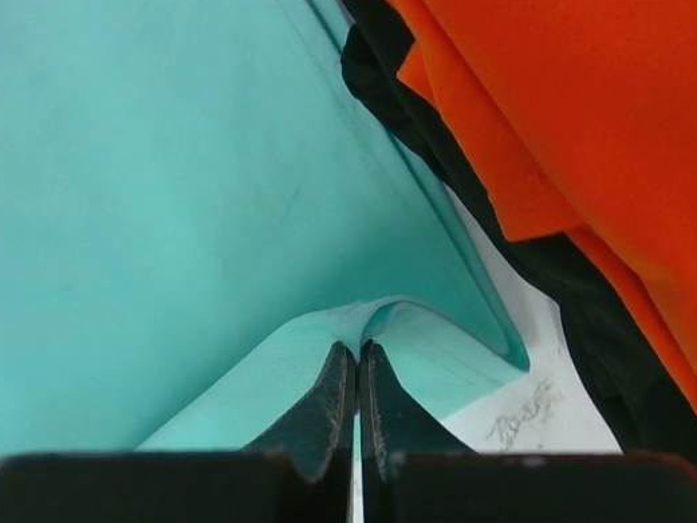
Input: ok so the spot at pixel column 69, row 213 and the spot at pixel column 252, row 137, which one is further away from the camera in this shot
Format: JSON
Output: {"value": "spot at pixel column 69, row 213"}
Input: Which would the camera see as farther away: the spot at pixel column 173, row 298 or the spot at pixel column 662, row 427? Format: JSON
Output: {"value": "spot at pixel column 173, row 298"}
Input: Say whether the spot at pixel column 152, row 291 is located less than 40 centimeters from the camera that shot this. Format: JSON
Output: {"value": true}
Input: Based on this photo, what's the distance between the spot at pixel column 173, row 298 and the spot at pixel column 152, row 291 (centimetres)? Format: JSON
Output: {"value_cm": 1.2}
